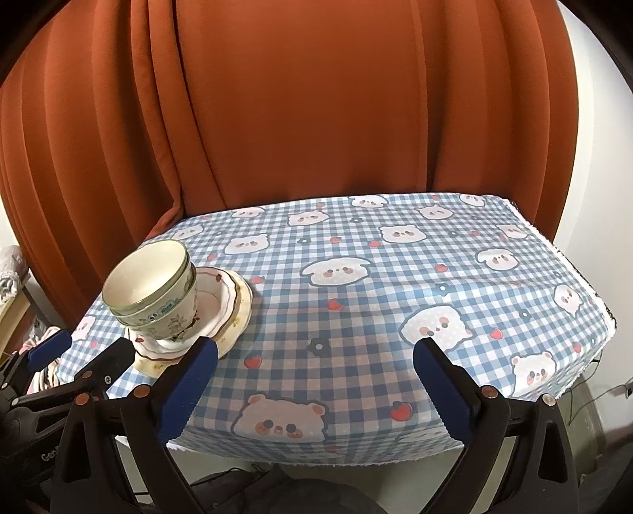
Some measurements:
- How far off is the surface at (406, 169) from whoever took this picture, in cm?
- ~62.1 centimeters.
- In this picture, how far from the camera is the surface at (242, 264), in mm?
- ~461 millimeters.
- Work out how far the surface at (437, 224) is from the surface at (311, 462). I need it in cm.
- ~55.1 centimeters.
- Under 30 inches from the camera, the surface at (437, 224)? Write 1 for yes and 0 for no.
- 1
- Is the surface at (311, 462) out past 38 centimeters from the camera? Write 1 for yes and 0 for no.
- 0
